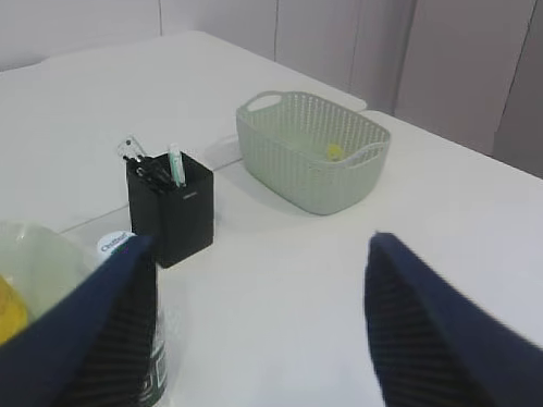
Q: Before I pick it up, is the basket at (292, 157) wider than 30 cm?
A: no
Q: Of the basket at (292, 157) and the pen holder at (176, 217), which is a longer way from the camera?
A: The basket is further.
